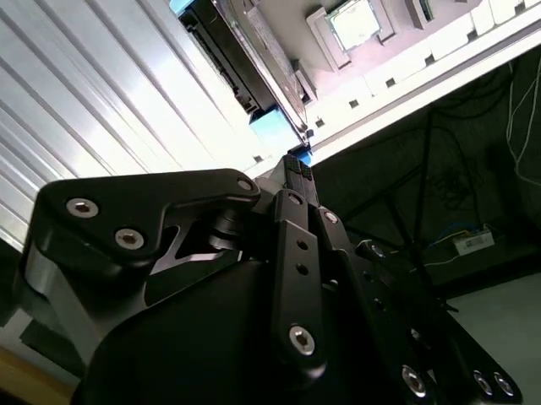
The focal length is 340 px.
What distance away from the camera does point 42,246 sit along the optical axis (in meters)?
0.070

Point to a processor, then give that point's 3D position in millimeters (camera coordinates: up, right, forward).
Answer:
(355,20), at (155, 74, 285)

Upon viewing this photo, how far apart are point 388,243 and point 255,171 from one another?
0.885m

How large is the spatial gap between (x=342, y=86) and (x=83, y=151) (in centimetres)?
30.0

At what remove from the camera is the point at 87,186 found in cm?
7.9

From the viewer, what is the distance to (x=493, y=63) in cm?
31.7

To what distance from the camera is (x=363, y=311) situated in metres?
0.081

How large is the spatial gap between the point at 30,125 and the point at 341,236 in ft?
1.308

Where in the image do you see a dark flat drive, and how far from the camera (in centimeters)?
(226,63), 18.1 centimeters

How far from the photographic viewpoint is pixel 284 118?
0.193 m

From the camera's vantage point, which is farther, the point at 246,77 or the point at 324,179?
the point at 324,179

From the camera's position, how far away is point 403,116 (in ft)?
1.144

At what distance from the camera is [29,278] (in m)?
0.077

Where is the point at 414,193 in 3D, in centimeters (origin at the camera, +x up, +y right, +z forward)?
(2.9, 58.1, 133.3)

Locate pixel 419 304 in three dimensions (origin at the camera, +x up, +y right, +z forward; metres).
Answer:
(-0.032, 0.046, 0.102)

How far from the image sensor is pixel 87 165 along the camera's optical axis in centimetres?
39.8

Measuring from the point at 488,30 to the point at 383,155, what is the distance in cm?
99.8

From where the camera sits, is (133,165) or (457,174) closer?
(133,165)

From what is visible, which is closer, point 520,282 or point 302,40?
point 302,40
